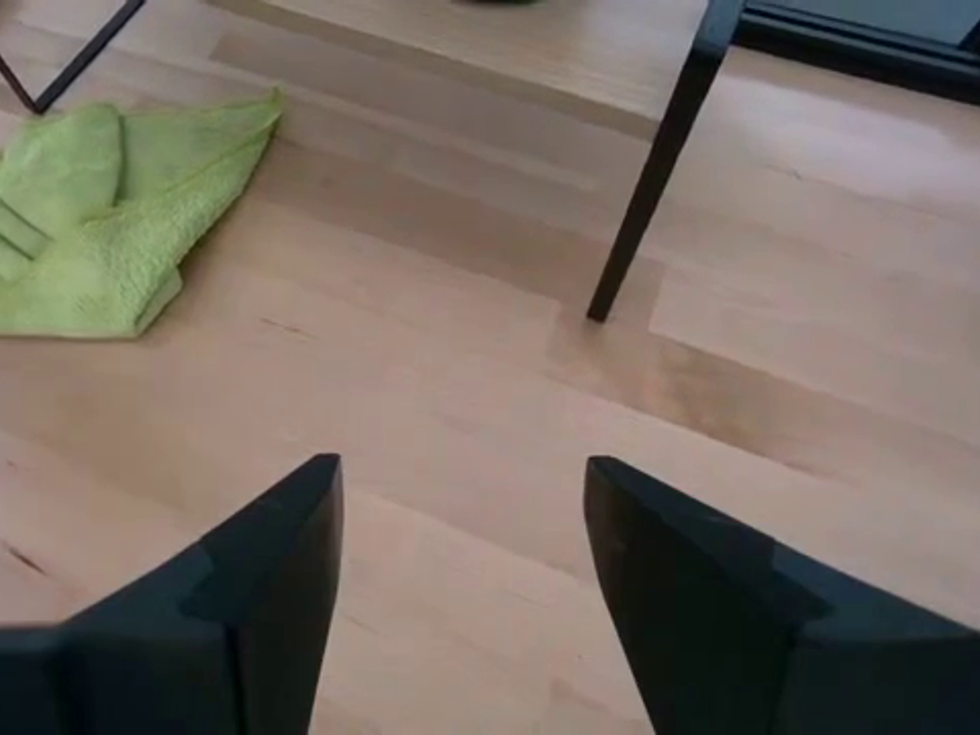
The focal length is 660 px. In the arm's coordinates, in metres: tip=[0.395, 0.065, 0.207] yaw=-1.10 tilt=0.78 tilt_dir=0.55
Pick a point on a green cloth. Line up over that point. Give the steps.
Green cloth: pixel (96, 225)
Where the gripper would land: (478, 599)
Error right in the picture: about -0.206 m
Error up in the picture: about 0.196 m
Picture right, in the arm's axes = (cos(yaw), sin(yaw)) = (cos(-1.10), sin(-1.10)) = (0.454, -0.891)
Picture up, in the arm's axes = (-sin(yaw), cos(yaw)) = (0.891, 0.454)
Move = error right * picture right + error up * picture up = -0.206 * (0.454, -0.891) + 0.196 * (0.891, 0.454) = (0.081, 0.273) m
New position = tip + move = (0.395, 0.065) + (0.081, 0.273) = (0.476, 0.338) m
Length of the move = sqrt(0.081^2 + 0.273^2) = 0.285 m
Lined up to begin with (within 0.02 m)? 0.285 >= 0.02, so no
